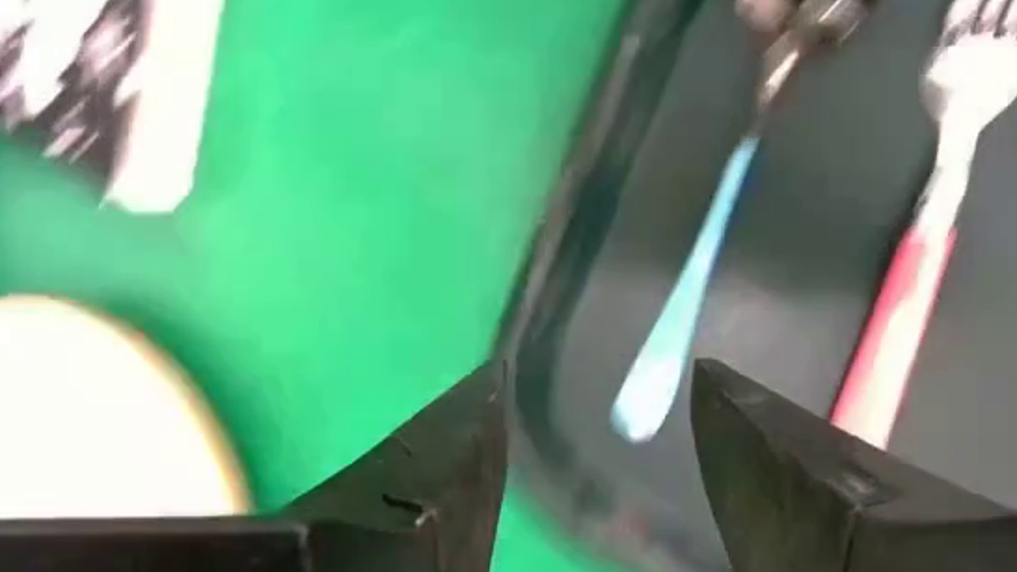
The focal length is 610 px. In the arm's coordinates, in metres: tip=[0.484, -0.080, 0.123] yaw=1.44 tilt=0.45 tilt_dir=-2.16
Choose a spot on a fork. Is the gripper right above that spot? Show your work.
Fork: pixel (1010, 2)
Going straight down, the gripper lands at: (717, 292)
Error right in the image: about 0.078 m
Error up in the image: about 0.089 m
Image right, in the arm's axes = (cos(yaw), sin(yaw)) = (cos(1.44), sin(1.44)) = (0.130, 0.991)
Image up, in the arm's axes = (-sin(yaw), cos(yaw)) = (-0.991, 0.130)
Move = error right * image right + error up * image up = 0.078 * (0.130, 0.991) + 0.089 * (-0.991, 0.130) = (-0.078, 0.089) m
New position = tip + move = (0.484, -0.080) + (-0.078, 0.089) = (0.406, 0.009) m
Distance to move = sqrt((-0.078)^2 + 0.089^2) = 0.118 m
Lined up (within 0.02 m)? 0.118 >= 0.02, so no
